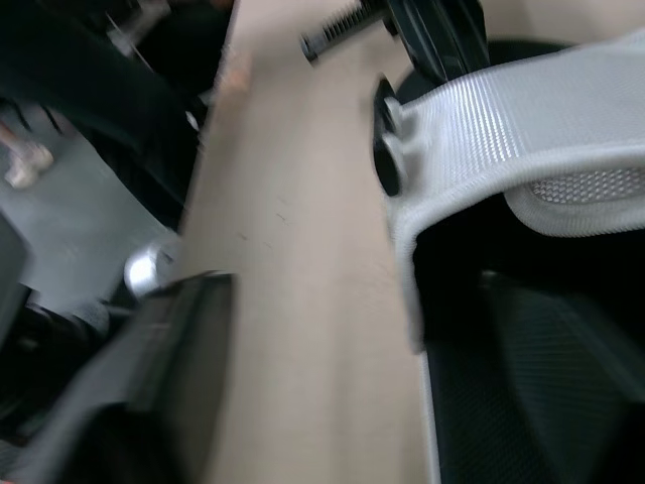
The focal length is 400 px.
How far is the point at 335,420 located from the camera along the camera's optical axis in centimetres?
12.6

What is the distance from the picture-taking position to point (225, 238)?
0.669ft

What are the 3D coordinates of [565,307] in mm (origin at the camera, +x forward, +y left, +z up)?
(69, -43, -11)

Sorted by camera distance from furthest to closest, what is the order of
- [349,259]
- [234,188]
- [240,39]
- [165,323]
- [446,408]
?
[240,39], [234,188], [349,259], [446,408], [165,323]

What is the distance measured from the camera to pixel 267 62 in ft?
0.991

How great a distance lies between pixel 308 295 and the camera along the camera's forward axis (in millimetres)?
160

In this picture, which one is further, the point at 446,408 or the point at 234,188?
the point at 234,188

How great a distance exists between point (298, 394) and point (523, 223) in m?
0.092

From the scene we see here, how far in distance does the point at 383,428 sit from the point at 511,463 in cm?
4.5

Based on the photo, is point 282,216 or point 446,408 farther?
point 282,216

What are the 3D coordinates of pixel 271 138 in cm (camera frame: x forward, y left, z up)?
(24.2, 3.1, 6.6)

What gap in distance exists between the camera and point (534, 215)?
0.084 meters

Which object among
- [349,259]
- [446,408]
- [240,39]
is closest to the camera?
[446,408]

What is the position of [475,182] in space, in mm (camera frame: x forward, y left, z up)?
(79, -31, 13)

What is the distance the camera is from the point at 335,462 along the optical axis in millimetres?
119

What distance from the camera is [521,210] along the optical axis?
84mm

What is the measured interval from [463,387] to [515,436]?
0.048ft

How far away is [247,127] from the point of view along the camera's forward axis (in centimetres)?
26.0

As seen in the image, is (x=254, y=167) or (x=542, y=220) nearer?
(x=542, y=220)

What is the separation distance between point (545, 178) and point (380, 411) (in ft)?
0.271

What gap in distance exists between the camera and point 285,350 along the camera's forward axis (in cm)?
15.0
